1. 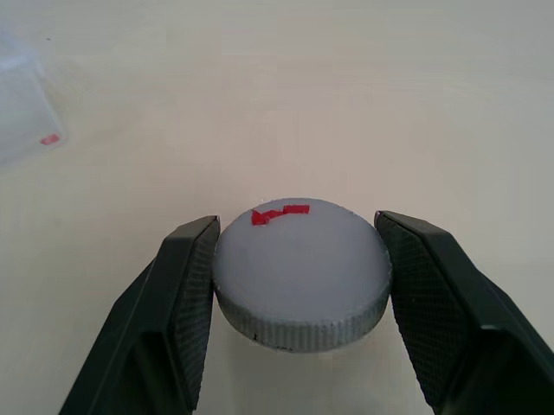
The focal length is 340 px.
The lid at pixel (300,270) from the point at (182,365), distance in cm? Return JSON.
{"answer_cm": 3.3}
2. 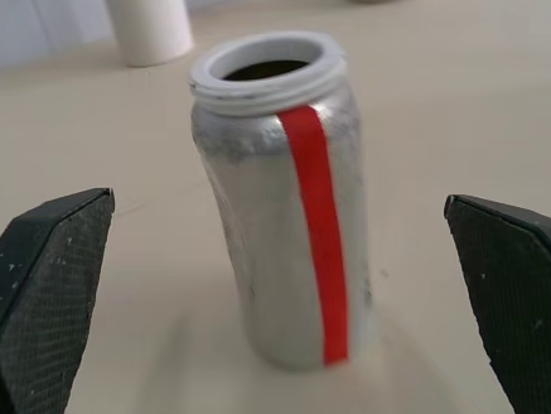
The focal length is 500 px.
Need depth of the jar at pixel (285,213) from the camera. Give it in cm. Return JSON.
{"answer_cm": 14.5}
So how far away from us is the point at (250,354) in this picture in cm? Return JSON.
{"answer_cm": 19.2}
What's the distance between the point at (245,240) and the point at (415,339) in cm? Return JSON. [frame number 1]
{"answer_cm": 4.6}
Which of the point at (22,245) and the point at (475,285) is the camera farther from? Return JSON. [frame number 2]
{"answer": "point at (475,285)"}
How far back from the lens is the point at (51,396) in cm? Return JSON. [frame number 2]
{"answer_cm": 7.0}
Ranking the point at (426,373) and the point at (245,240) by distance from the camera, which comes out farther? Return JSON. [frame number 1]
{"answer": "point at (245,240)"}
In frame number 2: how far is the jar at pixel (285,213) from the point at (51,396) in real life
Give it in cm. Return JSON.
{"answer_cm": 8.7}
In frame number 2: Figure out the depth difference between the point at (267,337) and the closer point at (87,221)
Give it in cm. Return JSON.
{"answer_cm": 9.2}
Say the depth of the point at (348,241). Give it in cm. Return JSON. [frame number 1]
{"answer_cm": 8.8}
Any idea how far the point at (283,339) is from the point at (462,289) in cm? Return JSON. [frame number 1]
{"answer_cm": 3.6}
